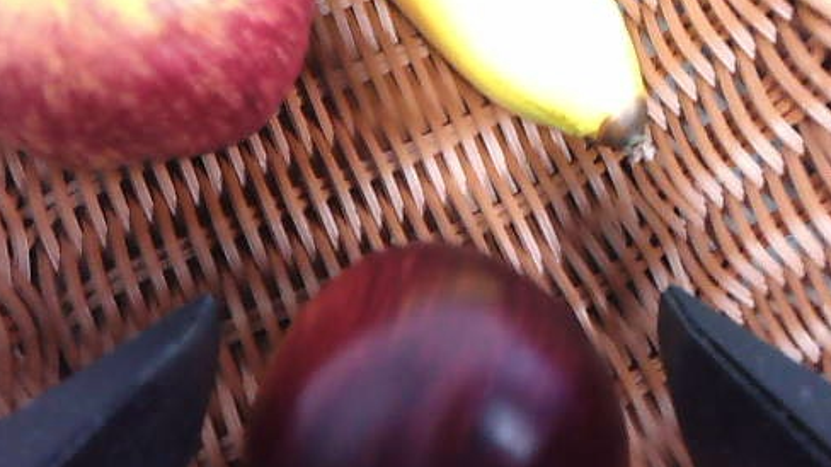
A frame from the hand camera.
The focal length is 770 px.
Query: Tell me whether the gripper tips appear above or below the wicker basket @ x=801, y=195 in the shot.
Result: Below.
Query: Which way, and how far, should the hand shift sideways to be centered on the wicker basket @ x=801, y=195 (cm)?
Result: Right by 6.7 centimetres.
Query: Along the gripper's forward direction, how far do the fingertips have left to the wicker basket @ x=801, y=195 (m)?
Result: 0.029 metres.
